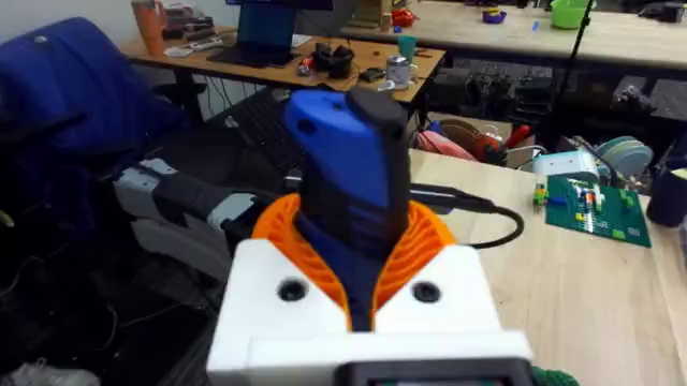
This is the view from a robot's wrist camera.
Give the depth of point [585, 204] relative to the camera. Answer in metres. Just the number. 0.77
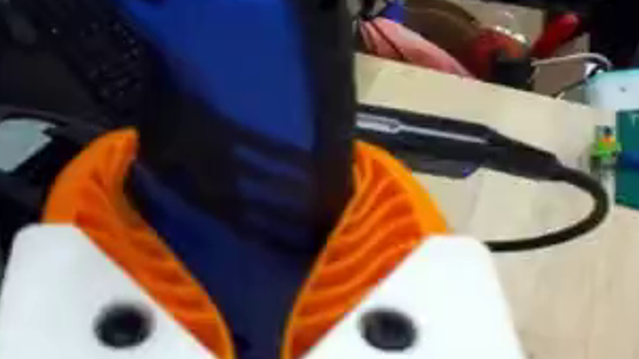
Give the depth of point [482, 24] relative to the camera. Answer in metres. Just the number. 1.21
